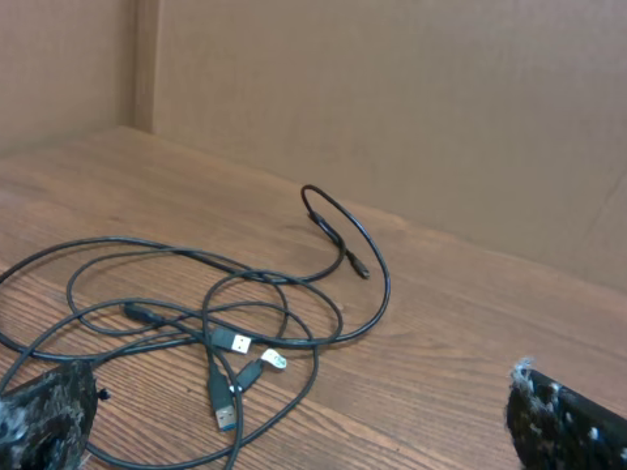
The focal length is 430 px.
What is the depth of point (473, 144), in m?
0.556
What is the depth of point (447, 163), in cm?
57.8
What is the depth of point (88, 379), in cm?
9.3
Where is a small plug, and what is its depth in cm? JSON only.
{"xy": [226, 340], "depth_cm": 33.1}
